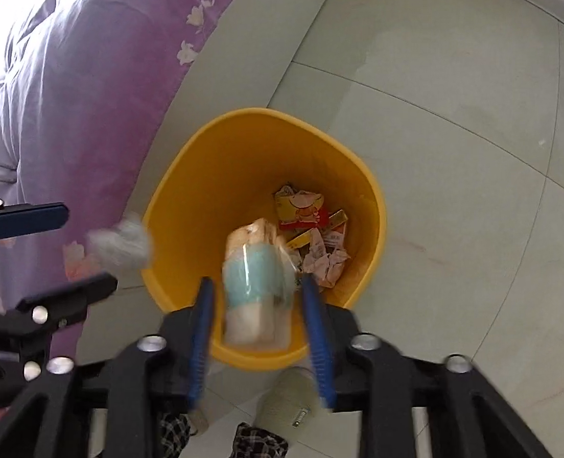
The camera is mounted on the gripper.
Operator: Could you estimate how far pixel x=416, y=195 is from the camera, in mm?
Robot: 582 millimetres
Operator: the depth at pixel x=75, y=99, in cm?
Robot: 23.5 centimetres
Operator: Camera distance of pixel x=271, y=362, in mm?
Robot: 254 millimetres
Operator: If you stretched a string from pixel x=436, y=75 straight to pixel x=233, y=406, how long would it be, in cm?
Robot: 88.0 centimetres
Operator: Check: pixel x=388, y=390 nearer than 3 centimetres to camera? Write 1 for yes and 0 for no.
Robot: 0
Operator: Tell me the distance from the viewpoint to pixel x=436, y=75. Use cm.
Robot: 57.8 centimetres
